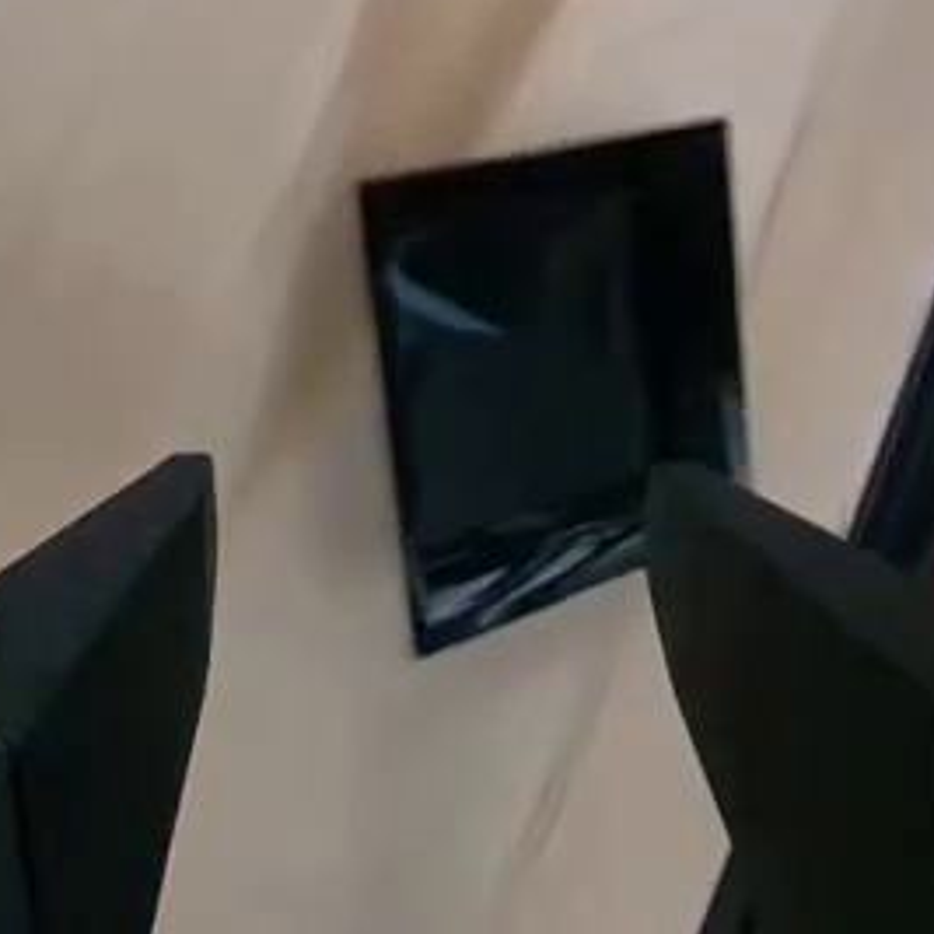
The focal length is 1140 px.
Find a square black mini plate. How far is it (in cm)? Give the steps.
Location: (547, 257)
Endpoints: (540, 153), (596, 583)
Size in the image = √((596 - 540)² + (583 - 153)²) = 434 px
Real size ≈ 7.4 cm
Distance from the camera = focal length × real size / size in the image = 1140 × 7.4 / 434 = 19.4 cm
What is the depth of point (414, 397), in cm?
17.2
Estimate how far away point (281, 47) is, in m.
0.16
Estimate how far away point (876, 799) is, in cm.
7.0
